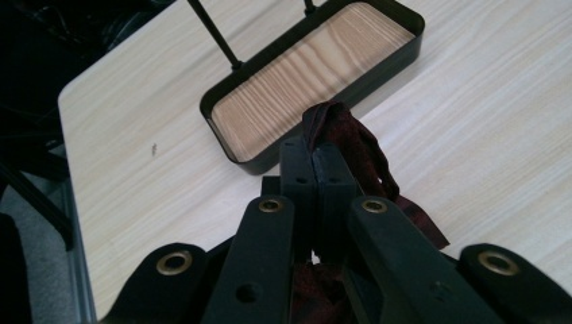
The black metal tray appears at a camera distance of 245 mm.
